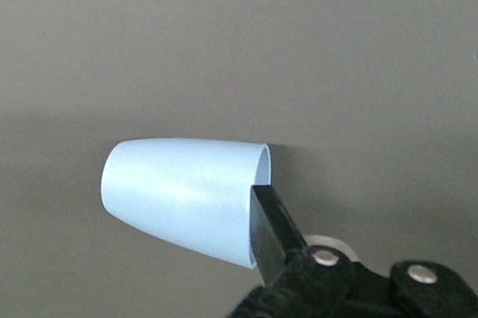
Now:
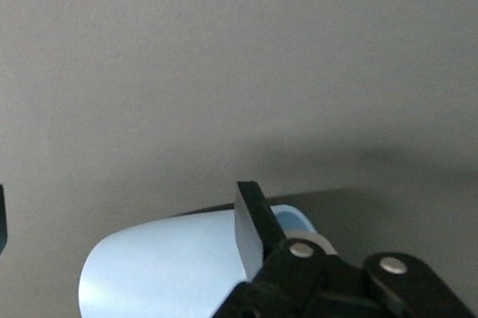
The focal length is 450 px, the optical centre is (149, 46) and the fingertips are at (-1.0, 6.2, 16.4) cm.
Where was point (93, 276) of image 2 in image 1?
[115, 170]
